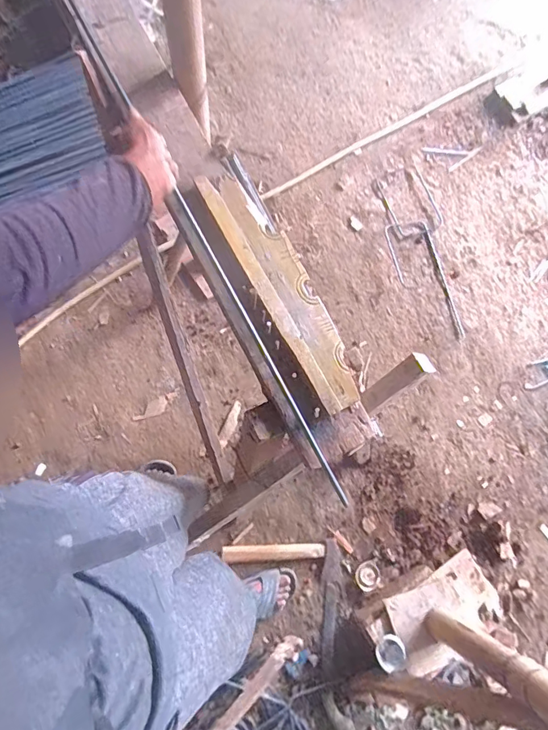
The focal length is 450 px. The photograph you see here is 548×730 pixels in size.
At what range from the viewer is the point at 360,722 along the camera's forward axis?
1.288m

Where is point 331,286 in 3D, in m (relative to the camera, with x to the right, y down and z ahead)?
(0.206, -0.281, 1.605)

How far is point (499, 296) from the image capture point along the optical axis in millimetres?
1598

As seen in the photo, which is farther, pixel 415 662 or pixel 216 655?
pixel 415 662

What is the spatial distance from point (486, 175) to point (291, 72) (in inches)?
34.53

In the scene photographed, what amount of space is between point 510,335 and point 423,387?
0.389 metres

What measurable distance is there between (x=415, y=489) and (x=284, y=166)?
50.66 inches

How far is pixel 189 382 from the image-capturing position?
103.5cm

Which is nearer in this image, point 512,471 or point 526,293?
point 512,471

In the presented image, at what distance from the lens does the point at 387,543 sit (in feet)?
4.556

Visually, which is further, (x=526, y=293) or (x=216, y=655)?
(x=526, y=293)

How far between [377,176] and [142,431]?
127.2 centimetres

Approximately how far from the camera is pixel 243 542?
1380 mm

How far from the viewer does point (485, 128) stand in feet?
5.682

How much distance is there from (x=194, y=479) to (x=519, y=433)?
45.53 inches

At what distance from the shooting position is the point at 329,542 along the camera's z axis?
140.5 centimetres

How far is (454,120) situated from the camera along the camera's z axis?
5.764 feet

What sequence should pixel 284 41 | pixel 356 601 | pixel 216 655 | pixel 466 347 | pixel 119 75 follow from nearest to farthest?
pixel 216 655, pixel 119 75, pixel 356 601, pixel 466 347, pixel 284 41

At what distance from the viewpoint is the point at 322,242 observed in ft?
5.434

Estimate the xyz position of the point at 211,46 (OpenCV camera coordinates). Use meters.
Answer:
(-0.263, -1.345, 1.883)

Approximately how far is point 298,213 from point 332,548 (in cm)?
118.3

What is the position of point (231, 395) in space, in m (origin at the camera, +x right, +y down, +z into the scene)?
(-0.140, 0.103, 1.479)

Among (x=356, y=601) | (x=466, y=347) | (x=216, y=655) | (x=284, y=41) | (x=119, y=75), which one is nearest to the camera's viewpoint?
(x=216, y=655)
